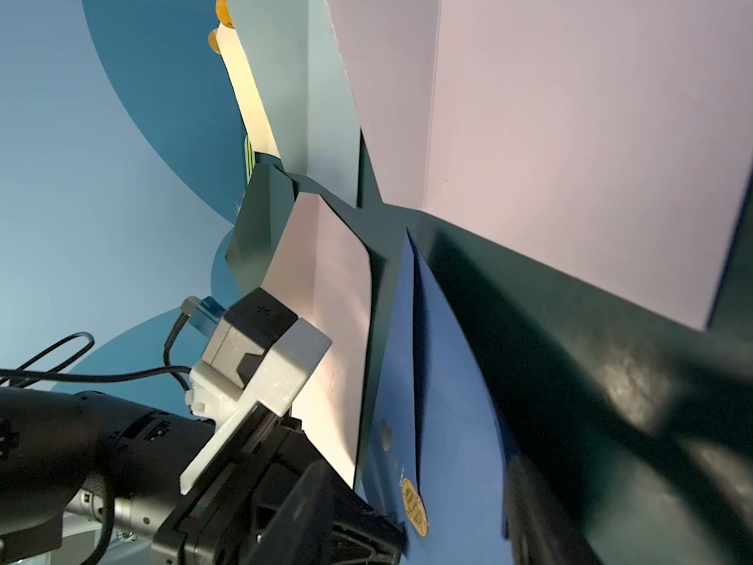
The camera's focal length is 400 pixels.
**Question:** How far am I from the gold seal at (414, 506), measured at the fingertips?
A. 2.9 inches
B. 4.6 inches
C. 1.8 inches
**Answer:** B.

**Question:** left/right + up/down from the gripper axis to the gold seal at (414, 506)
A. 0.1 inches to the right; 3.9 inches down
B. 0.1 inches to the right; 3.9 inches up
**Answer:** A.

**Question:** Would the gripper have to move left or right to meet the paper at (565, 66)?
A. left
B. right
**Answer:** B.

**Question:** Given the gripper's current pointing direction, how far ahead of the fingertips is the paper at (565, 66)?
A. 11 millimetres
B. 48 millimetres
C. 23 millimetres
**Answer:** B.

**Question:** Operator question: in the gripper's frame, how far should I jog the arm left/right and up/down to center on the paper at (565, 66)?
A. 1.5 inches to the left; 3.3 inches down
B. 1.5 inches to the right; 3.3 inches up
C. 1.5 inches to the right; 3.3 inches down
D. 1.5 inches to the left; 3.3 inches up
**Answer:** B.

